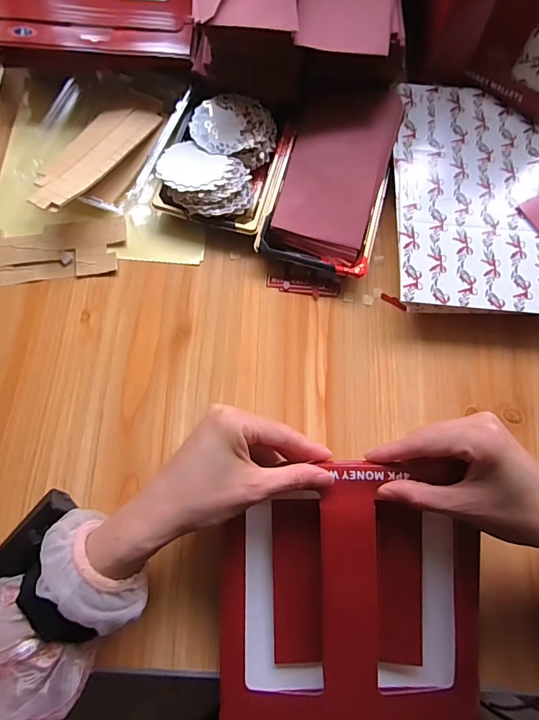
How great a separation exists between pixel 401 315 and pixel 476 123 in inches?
9.03

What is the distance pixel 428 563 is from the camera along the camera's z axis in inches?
12.85

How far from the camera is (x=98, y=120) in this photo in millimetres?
465

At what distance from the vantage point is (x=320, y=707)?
31.4 centimetres

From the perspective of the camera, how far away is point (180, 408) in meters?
0.396

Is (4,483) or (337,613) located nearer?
(337,613)

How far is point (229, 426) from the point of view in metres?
0.298

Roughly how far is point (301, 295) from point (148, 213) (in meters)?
0.183

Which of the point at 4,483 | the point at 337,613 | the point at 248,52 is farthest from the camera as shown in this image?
the point at 248,52

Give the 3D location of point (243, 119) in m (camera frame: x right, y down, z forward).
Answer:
(-0.027, -0.253, 0.444)

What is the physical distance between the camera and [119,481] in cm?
37.6

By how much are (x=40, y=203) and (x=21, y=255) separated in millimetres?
65

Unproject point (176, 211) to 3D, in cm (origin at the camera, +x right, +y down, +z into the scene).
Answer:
(-9.4, -15.1, 43.0)

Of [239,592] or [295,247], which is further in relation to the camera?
[295,247]

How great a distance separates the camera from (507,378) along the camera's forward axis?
408mm

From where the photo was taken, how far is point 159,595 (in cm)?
35.2

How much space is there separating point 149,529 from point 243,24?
43.7 centimetres

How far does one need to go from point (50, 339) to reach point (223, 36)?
0.340 m

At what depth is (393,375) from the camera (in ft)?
1.336

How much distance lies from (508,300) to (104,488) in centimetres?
40.6

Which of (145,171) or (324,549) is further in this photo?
(145,171)

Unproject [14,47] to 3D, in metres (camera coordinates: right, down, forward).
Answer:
(-0.259, -0.318, 0.430)

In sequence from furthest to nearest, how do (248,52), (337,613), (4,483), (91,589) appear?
(248,52), (4,483), (337,613), (91,589)
